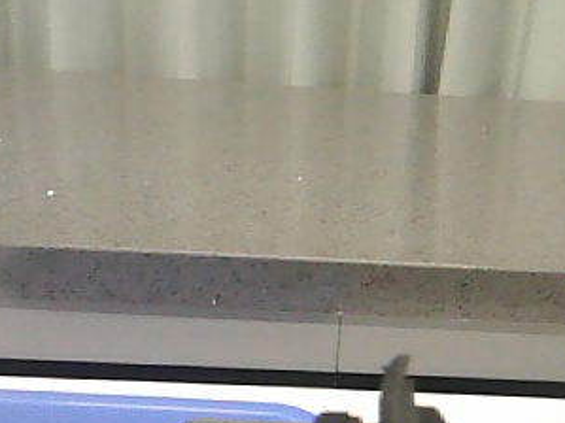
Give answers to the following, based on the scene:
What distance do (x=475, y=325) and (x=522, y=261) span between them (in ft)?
0.18

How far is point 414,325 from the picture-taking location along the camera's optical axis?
2.078 feet

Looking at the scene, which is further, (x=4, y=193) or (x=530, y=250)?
(x=4, y=193)

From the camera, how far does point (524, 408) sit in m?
0.63

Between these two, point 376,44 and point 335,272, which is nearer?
point 335,272

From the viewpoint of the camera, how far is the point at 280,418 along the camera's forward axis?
0.55m

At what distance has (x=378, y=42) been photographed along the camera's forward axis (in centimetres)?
125.2

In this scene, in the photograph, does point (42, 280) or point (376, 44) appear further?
point (376, 44)

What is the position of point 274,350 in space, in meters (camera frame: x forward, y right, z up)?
(0.649, -0.005, -0.097)

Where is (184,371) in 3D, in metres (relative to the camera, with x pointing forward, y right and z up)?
(0.660, -0.069, -0.113)

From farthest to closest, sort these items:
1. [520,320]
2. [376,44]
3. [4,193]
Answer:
1. [376,44]
2. [4,193]
3. [520,320]

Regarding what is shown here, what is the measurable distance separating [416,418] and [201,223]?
59.2 cm

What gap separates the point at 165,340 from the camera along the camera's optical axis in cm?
65.3

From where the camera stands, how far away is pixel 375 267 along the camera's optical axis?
62.2cm

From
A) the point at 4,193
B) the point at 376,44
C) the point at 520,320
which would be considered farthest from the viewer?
the point at 376,44

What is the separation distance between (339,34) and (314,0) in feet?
0.18

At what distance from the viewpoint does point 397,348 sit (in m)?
0.64

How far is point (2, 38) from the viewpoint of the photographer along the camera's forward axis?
1.29 m

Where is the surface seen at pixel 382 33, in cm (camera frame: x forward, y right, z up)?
(124.7, 13.5, 23.9)

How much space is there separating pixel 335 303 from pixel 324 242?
0.162 ft

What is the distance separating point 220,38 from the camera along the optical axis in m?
1.27

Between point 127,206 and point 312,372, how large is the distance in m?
0.20

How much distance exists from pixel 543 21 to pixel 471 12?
9.5 centimetres
